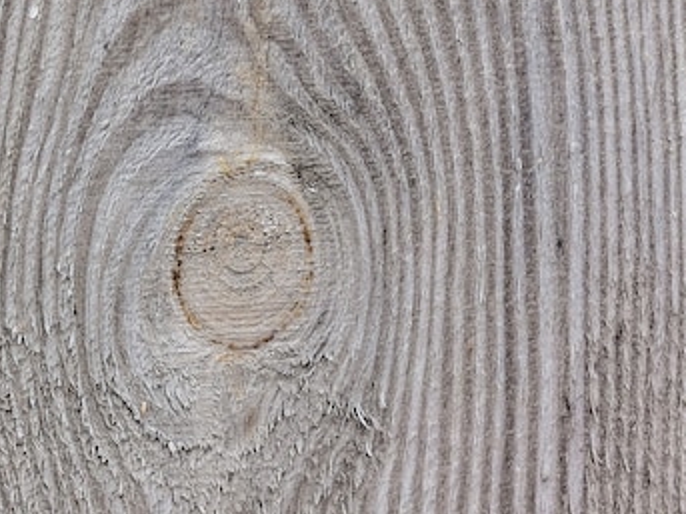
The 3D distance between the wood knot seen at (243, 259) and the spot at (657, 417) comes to 67 millimeters.
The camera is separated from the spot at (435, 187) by 300 millimeters.
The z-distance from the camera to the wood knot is 296 millimeters.
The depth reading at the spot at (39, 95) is 291 millimeters.
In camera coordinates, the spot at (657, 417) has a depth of 309 millimeters.
